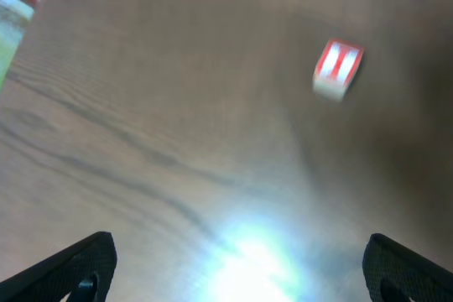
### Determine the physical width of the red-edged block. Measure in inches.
1.3

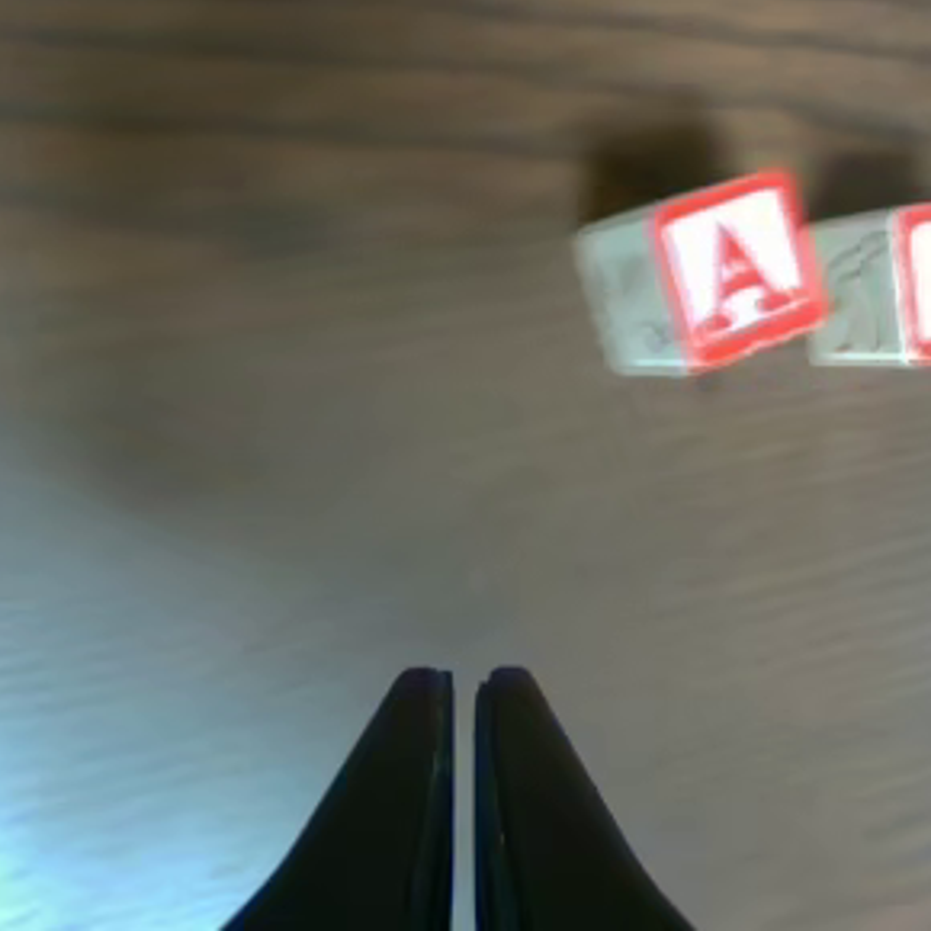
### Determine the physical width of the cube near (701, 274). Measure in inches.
1.6

